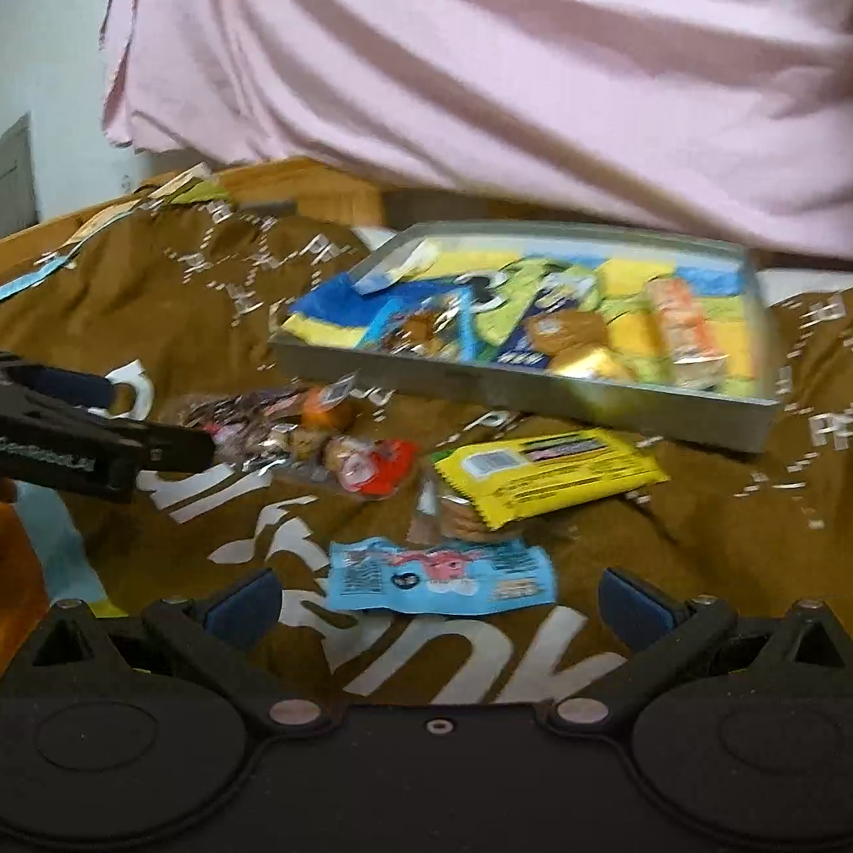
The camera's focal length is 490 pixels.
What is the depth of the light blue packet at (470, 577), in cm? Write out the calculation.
True size: about 9.2 cm
Edge pixels: (329, 576), (556, 578)
Size in pixels = sqrt((556 - 329)^2 + (578 - 576)^2) = 227 px
Distance = focal length * true size / size in pixels = 490 * 9.2 / 227 = 19.9 cm
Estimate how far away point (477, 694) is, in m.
0.149
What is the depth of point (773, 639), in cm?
6.7
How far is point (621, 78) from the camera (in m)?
0.368
